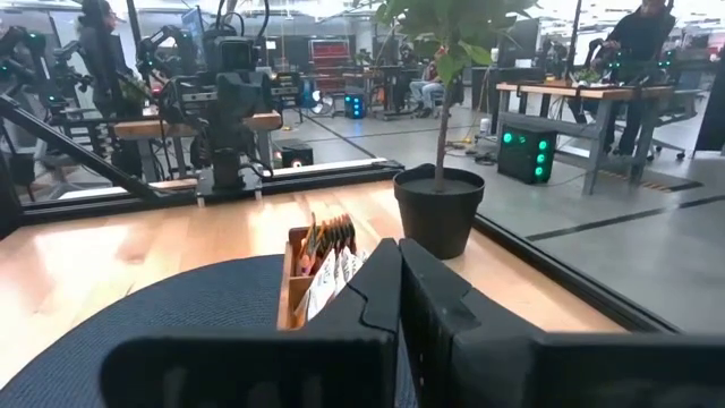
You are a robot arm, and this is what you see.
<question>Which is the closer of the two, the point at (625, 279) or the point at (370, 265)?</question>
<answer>the point at (370, 265)</answer>
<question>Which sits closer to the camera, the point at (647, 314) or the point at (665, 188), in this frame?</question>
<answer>the point at (647, 314)</answer>
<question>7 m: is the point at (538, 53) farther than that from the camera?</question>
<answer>nope</answer>
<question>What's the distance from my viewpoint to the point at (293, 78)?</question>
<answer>approximately 0.600 m</answer>
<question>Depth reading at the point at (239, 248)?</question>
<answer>approximately 0.531 m</answer>
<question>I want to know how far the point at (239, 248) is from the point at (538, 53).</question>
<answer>approximately 3.969 m</answer>
